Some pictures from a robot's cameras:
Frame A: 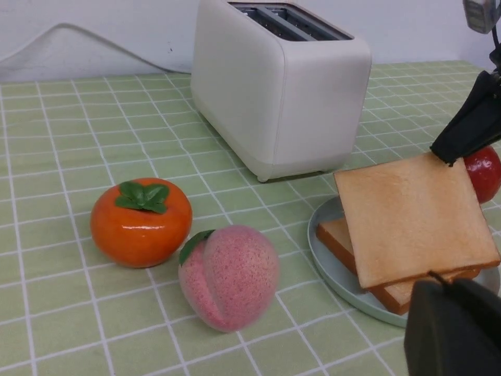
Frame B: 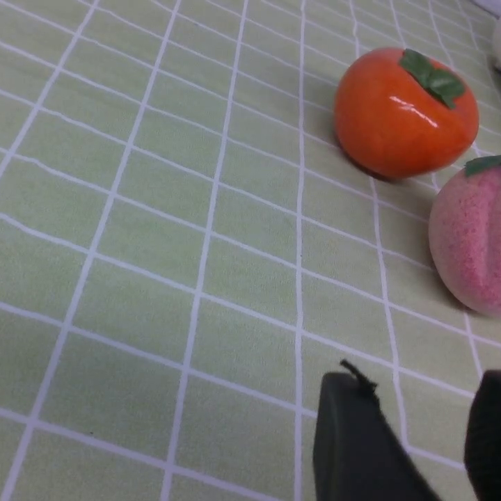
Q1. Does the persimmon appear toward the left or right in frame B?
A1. right

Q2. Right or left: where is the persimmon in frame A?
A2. left

